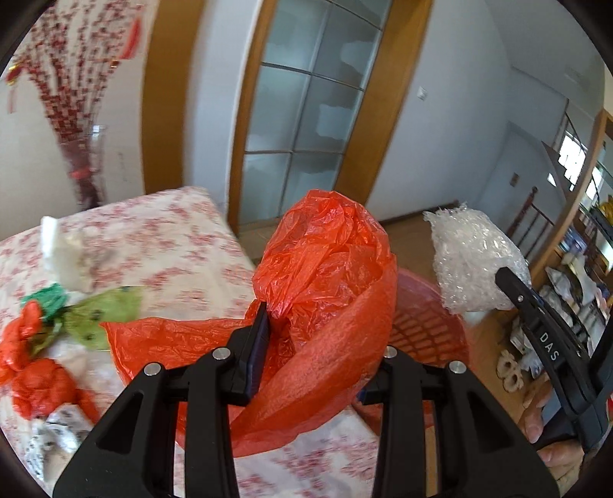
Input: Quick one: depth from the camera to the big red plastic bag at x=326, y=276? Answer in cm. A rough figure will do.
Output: ~10 cm
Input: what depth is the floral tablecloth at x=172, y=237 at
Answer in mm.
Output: ~325 mm
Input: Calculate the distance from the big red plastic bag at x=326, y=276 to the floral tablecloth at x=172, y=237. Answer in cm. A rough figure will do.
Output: ~31 cm
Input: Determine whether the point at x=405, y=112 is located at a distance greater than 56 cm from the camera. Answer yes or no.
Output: Yes
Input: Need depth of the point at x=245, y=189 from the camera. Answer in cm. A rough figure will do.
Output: ~137 cm
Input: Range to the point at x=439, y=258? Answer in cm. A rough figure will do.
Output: ~17 cm
